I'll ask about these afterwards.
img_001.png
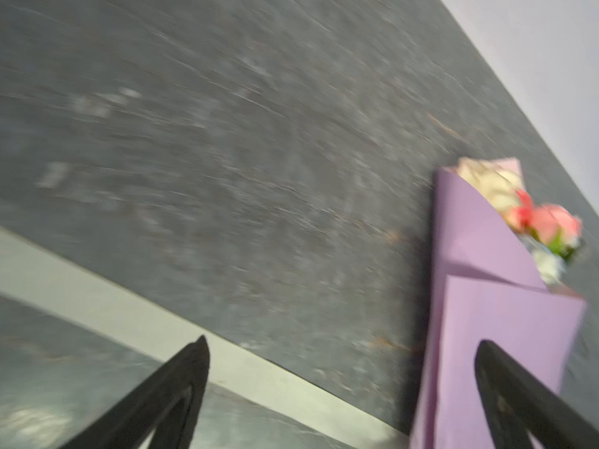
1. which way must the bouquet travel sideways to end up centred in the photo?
left
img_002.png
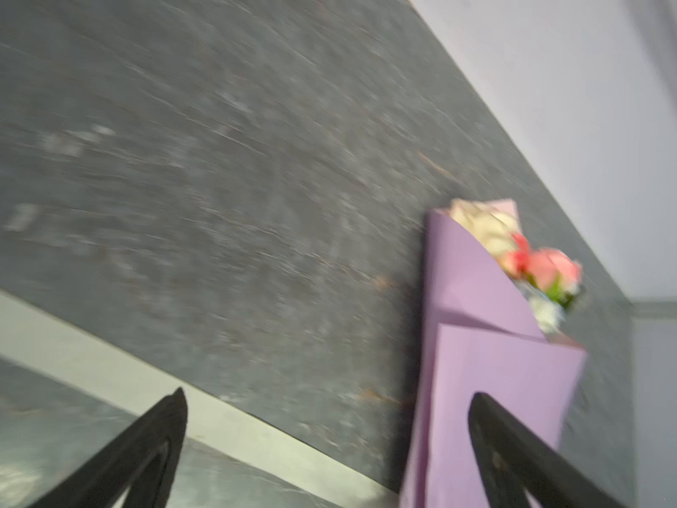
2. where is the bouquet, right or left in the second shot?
right
